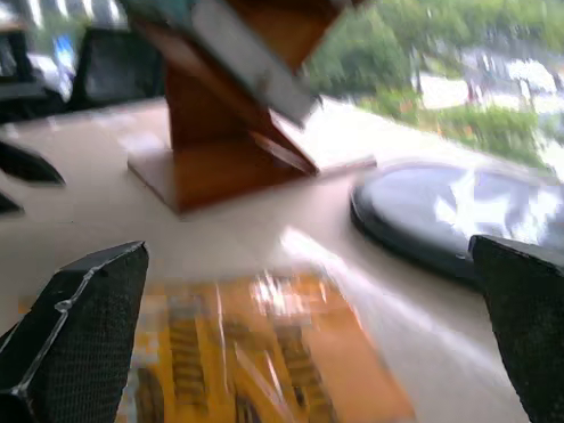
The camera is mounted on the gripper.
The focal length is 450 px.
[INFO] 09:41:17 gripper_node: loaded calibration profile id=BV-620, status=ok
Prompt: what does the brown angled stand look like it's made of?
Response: wood, by the look of it

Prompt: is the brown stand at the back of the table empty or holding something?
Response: It's holding something.

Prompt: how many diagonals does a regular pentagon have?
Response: A regular pentagon has five diagonals.

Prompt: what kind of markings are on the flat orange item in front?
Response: bold dark printed markings

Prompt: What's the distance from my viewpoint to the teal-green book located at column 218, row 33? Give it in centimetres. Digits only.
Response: 30.0

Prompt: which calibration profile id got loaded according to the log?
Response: The loaded calibration profile is BV-620.

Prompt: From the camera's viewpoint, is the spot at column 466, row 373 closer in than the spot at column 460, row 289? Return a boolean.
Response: true

